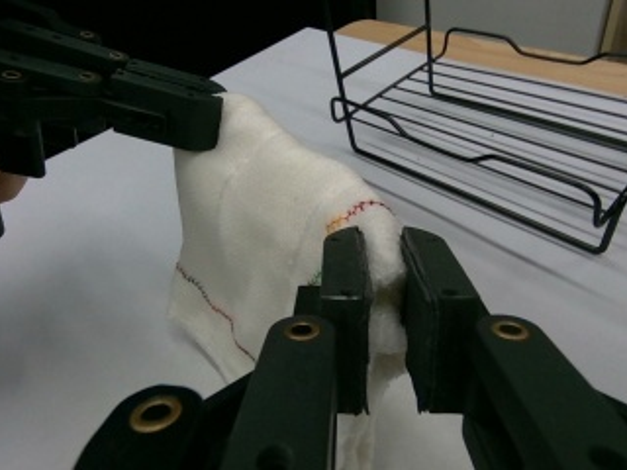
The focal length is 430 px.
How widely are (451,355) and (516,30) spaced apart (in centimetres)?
159.6

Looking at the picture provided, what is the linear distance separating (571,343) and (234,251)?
0.165 m

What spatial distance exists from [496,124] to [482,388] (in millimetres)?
316

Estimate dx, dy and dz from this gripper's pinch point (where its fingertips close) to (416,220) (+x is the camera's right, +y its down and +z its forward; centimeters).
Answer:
(5.2, -1.6, 16.8)

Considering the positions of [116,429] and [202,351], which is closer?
[116,429]

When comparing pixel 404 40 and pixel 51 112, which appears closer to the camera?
pixel 51 112

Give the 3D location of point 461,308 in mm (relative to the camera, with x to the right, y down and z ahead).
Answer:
(26, 13, 74)

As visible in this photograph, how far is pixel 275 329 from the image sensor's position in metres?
0.070

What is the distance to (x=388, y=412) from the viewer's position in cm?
19.5

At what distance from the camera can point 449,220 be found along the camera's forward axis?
27.3 centimetres

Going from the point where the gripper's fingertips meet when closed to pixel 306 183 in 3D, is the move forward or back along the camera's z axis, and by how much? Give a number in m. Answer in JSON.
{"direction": "forward", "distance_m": 0.040}

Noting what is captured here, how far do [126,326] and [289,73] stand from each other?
1.112 ft

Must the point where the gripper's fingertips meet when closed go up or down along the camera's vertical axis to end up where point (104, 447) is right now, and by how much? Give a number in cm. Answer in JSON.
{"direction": "down", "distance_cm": 1.8}

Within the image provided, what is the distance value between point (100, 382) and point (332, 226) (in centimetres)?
19.3

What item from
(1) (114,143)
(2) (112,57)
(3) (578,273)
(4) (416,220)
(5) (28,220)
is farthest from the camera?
(1) (114,143)

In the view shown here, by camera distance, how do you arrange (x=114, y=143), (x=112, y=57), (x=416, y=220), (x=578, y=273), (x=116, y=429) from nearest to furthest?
1. (x=116, y=429)
2. (x=112, y=57)
3. (x=578, y=273)
4. (x=416, y=220)
5. (x=114, y=143)

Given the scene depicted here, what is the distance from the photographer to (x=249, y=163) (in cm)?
17.0

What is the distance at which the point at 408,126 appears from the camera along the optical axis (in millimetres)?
361

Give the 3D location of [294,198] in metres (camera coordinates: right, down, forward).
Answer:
(-0.006, -0.013, 0.154)

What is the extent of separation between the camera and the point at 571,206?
0.841ft

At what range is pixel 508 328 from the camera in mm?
68

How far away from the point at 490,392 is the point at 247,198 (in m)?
0.126

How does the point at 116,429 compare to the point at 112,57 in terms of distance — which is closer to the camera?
the point at 116,429

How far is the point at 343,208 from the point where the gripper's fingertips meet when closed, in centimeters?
1.8

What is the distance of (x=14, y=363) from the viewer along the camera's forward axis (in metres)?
0.269

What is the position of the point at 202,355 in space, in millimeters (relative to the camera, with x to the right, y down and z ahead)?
(-61, 67, 242)

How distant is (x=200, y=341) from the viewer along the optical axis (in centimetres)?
23.5
